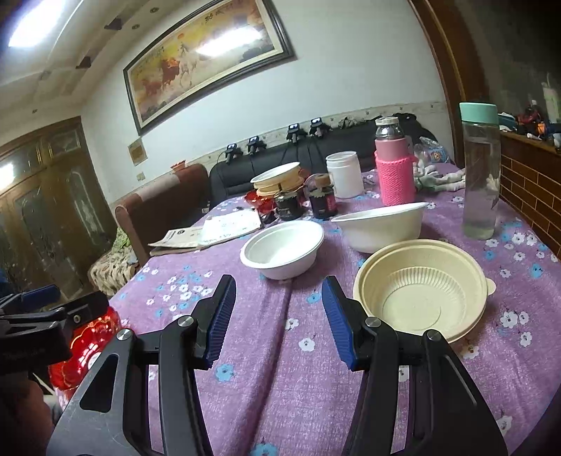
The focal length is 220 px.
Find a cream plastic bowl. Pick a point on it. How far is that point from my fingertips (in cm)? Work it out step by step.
Where the fingertips would meet: pixel (279, 289), depth: about 12.9 cm
Cream plastic bowl: pixel (283, 250), depth: about 35.7 cm
Forward = object depth - fingertip depth = 35.7 - 12.9 = 22.8 cm
Right of the fingertips: about 0.8 cm
Down from the fingertips: about -0.1 cm
Straight-line distance = sqrt(forward^2 + right^2 + down^2) = sqrt(22.8^2 + 0.8^2 + (-0.1)^2) = 22.8 cm
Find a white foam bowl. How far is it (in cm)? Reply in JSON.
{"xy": [371, 230], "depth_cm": 24.4}
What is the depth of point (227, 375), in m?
0.187
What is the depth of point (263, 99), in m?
1.516
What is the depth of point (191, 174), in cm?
165.1
